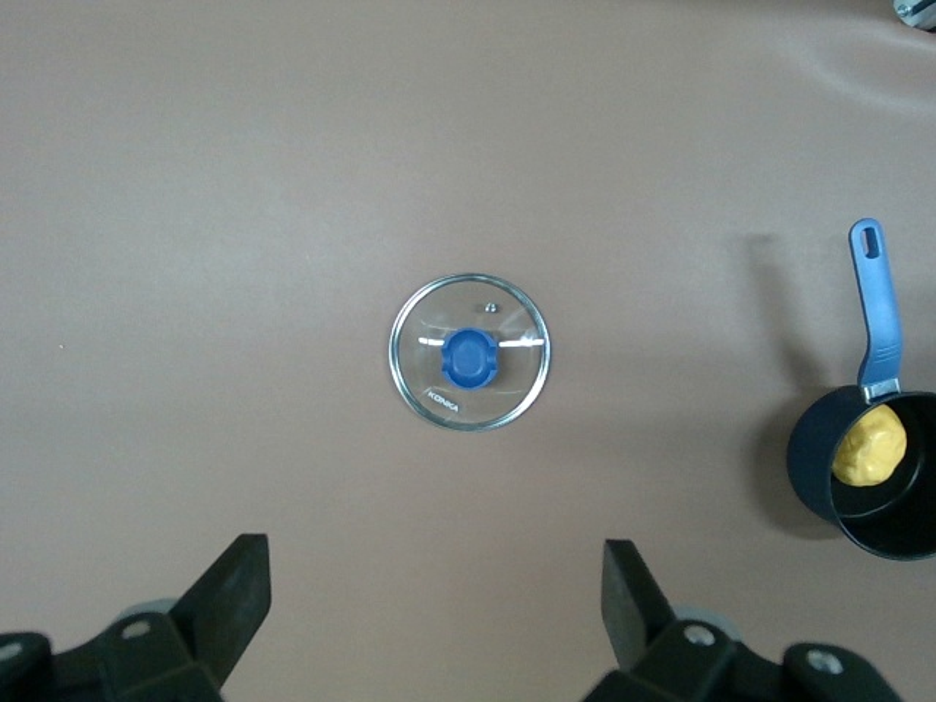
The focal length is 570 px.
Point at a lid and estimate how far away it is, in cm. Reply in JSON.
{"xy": [470, 340], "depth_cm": 55.9}
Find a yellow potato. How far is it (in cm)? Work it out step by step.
Pixel: (872, 449)
Edge pixels: (849, 484), (896, 414)
Size in pixels = √((896 − 849)² + (484 − 414)²) = 84 px
Physical size ≈ 8.7 cm
Distance = focal length × physical size ÷ size in pixels = 570 × 8.7 ÷ 84 = 59.0 cm
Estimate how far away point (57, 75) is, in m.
0.58
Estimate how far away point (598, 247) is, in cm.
61.0
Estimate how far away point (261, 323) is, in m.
0.61
